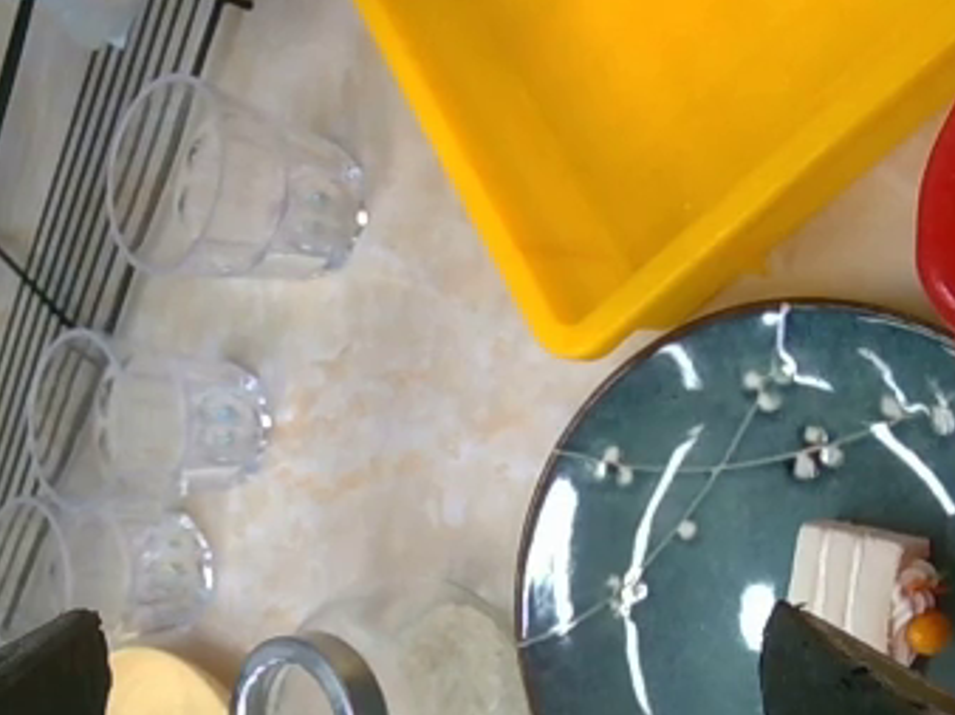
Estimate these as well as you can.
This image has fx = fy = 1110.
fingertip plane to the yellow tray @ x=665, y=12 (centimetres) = 31.7
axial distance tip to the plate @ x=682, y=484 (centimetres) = 17.3
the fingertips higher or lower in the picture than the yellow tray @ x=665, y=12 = lower
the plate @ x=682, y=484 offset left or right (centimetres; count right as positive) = 8.2
